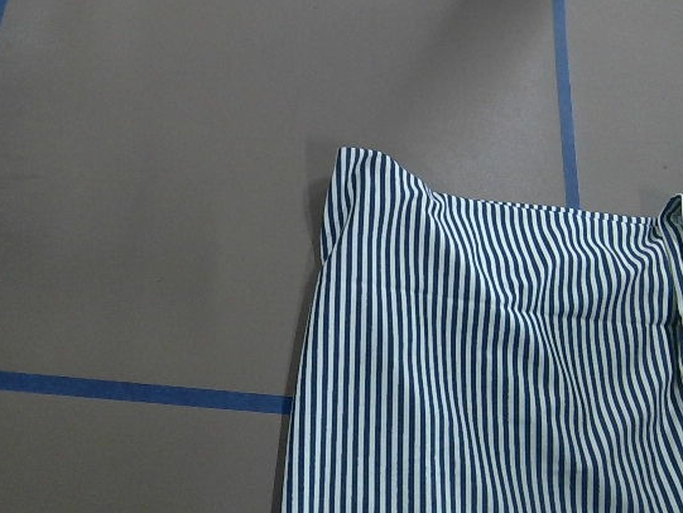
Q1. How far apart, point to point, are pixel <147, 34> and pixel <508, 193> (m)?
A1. 0.268 meters

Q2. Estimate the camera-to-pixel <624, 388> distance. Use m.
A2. 0.374 meters

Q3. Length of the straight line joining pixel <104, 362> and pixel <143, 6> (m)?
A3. 0.242 meters

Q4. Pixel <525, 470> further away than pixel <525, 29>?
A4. No

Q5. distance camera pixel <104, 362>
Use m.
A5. 0.326 meters

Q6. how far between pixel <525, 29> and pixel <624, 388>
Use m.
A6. 0.265 meters

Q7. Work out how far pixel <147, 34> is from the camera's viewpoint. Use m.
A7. 0.391 meters

